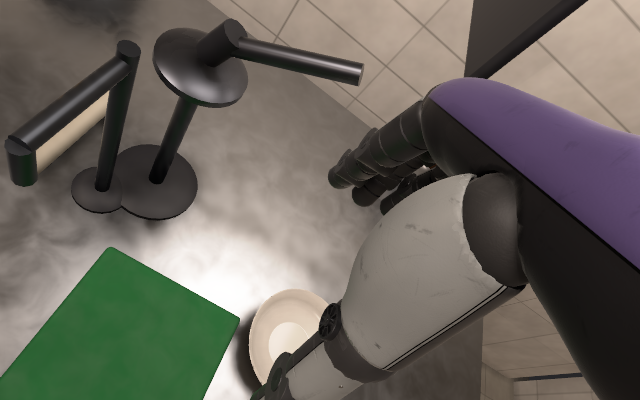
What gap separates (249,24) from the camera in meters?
1.12

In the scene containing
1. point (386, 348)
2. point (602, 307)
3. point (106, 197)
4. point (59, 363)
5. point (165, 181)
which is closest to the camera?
point (602, 307)

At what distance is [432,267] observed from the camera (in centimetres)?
12.6

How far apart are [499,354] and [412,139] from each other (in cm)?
232.5

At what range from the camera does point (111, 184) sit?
0.67 metres

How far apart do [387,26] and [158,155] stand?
0.70 metres

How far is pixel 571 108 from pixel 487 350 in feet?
5.28

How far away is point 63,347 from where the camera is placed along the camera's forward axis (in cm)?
53.4

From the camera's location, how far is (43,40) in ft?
2.40

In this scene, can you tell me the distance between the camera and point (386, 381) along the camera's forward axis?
2.655 ft

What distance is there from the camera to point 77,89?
36.9 cm

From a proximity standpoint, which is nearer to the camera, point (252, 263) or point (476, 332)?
point (252, 263)

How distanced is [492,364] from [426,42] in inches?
79.81

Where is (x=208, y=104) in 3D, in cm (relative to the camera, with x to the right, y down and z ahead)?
(-13.7, -11.8, 46.4)

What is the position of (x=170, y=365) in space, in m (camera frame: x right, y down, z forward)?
(-0.236, 0.261, 0.594)

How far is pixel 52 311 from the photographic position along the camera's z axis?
0.56 metres

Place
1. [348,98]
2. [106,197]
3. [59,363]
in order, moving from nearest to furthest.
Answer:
[59,363], [106,197], [348,98]

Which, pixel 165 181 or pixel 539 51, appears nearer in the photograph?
pixel 165 181

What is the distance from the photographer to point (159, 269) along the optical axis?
0.66 meters

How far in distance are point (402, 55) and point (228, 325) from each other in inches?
32.59

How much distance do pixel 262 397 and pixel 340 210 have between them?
750 mm

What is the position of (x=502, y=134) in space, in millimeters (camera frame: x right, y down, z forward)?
(63, -23, 131)

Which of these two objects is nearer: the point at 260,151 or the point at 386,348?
the point at 386,348
